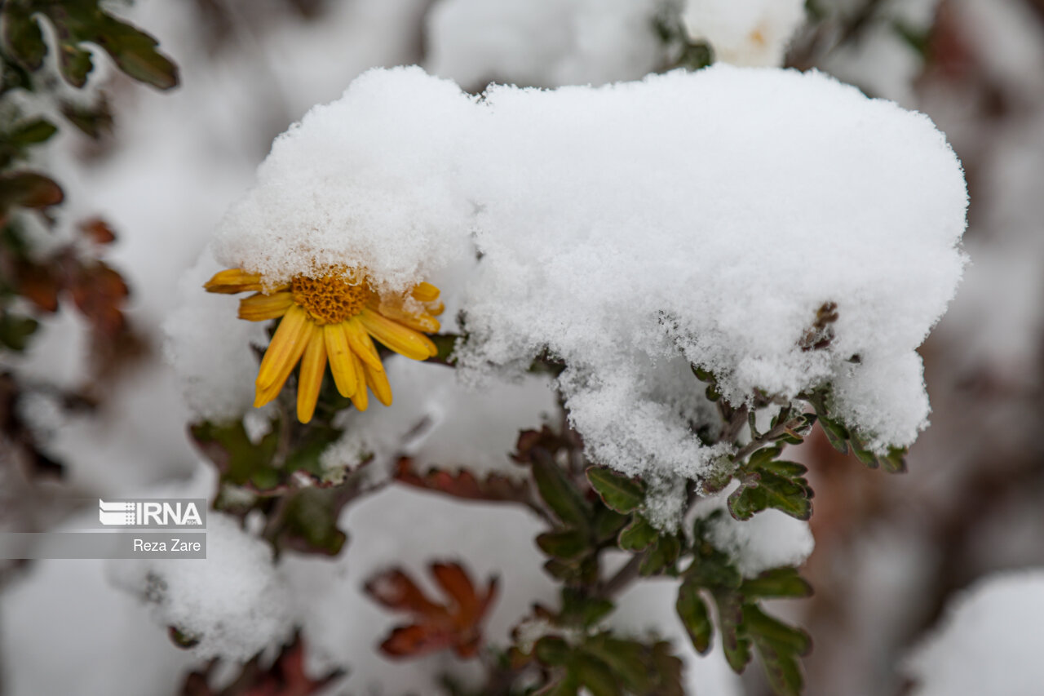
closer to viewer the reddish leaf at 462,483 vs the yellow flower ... yellow flower
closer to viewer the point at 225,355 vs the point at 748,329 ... point at 748,329
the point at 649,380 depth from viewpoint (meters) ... 0.200
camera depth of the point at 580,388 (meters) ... 0.193
